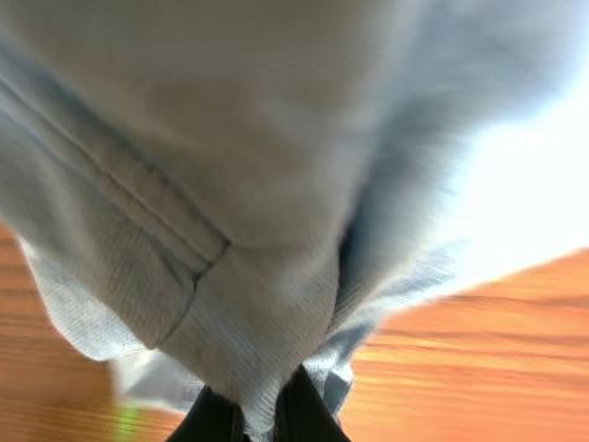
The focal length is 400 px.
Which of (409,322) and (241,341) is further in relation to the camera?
(409,322)

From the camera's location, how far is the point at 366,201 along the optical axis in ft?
0.268

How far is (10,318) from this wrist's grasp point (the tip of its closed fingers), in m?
0.074

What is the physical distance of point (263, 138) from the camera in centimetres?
7.0

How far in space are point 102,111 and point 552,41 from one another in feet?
0.243

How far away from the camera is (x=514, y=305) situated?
105 mm

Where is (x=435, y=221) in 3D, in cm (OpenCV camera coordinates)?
(2.9, 0.0, 8.5)

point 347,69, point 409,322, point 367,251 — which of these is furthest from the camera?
point 409,322

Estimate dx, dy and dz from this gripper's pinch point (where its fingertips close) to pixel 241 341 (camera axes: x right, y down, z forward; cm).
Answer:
(-0.2, -0.9, -1.2)

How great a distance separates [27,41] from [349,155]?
5.7 centimetres

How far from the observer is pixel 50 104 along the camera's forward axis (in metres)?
0.066

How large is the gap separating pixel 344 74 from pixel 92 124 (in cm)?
4.5

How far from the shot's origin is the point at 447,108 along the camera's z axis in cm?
7.2

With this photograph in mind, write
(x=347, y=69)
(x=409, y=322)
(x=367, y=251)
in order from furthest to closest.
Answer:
1. (x=409, y=322)
2. (x=367, y=251)
3. (x=347, y=69)

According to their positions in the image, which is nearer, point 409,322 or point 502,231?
point 502,231

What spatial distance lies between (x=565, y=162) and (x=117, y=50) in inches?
3.23

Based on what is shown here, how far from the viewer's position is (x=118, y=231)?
79mm

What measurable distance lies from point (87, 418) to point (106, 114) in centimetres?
13.3

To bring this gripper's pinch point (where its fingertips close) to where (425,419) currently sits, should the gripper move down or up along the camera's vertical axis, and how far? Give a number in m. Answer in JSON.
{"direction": "down", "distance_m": 0.037}

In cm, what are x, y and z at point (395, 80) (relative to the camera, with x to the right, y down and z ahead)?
(1.7, -2.3, 6.8)

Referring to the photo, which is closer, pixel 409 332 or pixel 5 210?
pixel 5 210

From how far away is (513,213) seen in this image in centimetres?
8.6

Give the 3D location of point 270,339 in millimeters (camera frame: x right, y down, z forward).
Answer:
(-5, 25, 83)

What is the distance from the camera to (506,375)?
0.416ft

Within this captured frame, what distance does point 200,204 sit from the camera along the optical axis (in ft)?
0.253

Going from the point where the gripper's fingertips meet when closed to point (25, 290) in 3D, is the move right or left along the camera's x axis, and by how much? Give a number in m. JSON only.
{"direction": "left", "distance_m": 0.062}

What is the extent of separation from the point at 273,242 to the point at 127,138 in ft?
0.112
